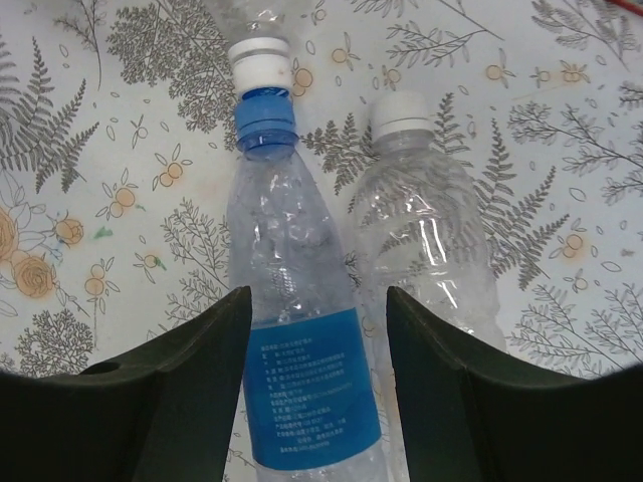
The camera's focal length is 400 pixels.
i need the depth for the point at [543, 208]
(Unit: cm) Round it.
approximately 22cm
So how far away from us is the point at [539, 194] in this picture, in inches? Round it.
approximately 9in
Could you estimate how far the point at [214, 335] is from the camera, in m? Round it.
approximately 0.10m
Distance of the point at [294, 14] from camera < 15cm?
no
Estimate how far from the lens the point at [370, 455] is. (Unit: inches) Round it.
approximately 7in
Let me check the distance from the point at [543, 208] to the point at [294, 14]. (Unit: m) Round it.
approximately 0.18m
